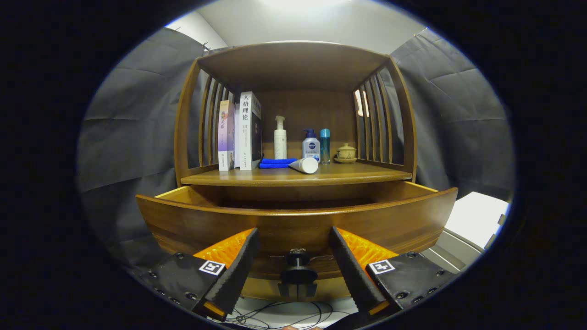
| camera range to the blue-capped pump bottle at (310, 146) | 493 mm. |
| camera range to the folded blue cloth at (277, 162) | 440 mm. |
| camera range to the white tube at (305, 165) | 324 mm. |
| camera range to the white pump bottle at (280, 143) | 488 mm. |
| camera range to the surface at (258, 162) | 484 mm. |
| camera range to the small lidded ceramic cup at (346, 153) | 511 mm. |
